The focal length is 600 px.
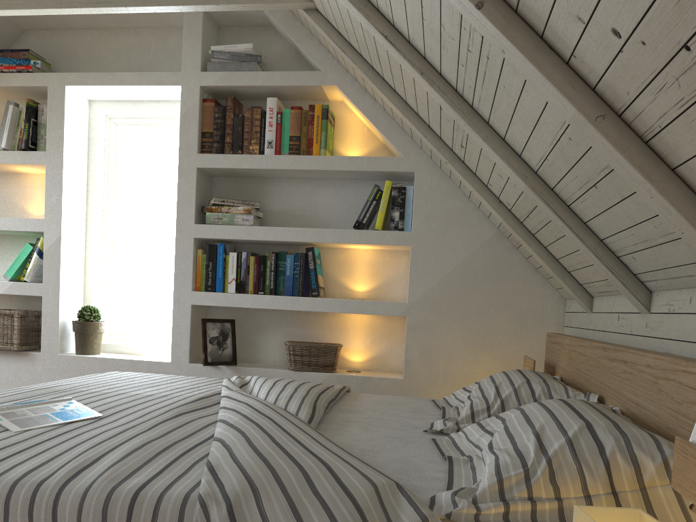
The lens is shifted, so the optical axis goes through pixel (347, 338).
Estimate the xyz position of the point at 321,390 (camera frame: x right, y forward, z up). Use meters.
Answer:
(-0.09, 1.96, -0.17)

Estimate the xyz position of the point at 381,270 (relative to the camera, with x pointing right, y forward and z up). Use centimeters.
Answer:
(17, 294, 34)

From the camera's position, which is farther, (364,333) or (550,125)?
(364,333)

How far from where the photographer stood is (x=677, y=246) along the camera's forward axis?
1.19m

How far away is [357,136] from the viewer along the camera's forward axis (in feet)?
9.60

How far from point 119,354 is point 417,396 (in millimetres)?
1588

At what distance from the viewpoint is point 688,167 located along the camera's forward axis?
926 mm

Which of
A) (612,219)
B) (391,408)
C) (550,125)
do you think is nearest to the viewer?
(550,125)

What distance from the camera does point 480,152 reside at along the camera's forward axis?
1890mm

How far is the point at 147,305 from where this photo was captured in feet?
10.8

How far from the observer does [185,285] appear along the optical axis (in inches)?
114

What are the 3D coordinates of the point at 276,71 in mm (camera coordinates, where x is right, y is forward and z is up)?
(-329, 2768, 1236)

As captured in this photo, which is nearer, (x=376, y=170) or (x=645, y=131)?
(x=645, y=131)

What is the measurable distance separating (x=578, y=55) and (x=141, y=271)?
2.80 metres

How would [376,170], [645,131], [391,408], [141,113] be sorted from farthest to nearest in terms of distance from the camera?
1. [141,113]
2. [376,170]
3. [391,408]
4. [645,131]

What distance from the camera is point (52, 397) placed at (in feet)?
5.60

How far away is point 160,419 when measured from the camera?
143cm

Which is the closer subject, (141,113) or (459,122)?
(459,122)

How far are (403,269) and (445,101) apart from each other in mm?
1350

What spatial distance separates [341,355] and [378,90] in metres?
1.27

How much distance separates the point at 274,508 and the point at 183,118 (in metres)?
2.43

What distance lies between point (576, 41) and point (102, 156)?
2.87 meters

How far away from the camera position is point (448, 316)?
8.85 ft
